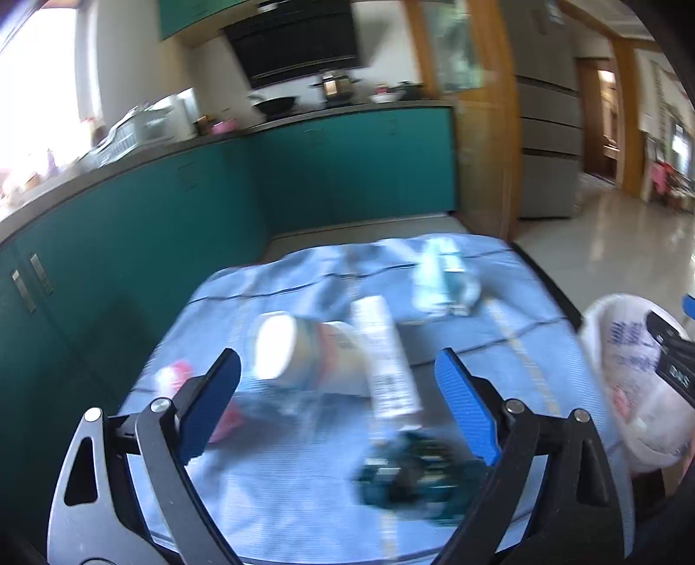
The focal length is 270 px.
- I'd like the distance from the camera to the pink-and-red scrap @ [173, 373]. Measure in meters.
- 0.163 m
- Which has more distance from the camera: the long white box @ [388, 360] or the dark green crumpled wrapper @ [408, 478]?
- The long white box
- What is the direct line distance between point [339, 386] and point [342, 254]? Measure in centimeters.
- 23.7 cm
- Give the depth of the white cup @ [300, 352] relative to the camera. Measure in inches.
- 6.7 in
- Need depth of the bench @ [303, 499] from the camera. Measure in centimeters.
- 14.0 cm
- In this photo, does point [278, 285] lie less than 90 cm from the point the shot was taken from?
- Yes
